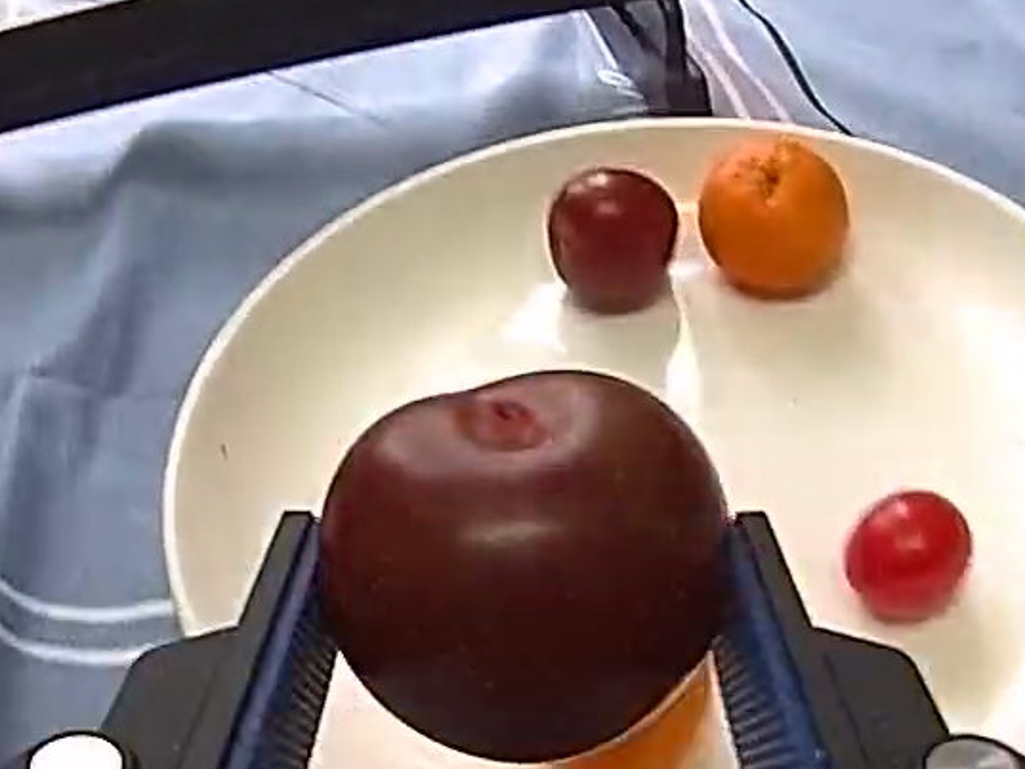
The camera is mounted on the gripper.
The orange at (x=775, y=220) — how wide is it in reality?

4.5 cm.

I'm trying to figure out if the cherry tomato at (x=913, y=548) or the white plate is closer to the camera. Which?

The cherry tomato.

